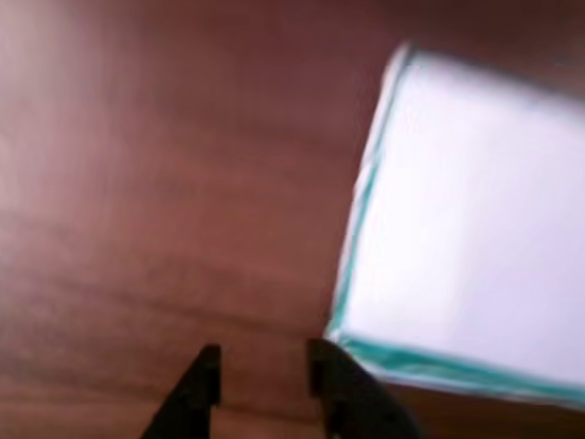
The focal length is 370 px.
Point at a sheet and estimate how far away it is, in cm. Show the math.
Pixel: (485, 238)
Opposite edges: (470, 393), (533, 87)
Span in pixels = sqrt((533 - 470)**2 + (393 - 87)**2) = 312 px
Physical span ~ 17.8 cm
Depth = focal length * physical span / span in pixels = 370 * 17.8 / 312 = 21.1 cm
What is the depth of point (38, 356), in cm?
17.6
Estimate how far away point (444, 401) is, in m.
0.20
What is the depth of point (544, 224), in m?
0.21
